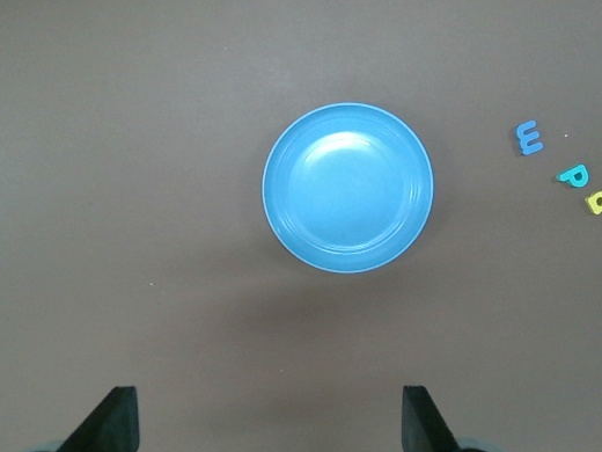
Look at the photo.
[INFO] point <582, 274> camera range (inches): 21.9
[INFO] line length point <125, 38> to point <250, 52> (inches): 5.8
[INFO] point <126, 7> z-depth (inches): 20.2
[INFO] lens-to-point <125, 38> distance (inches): 20.4
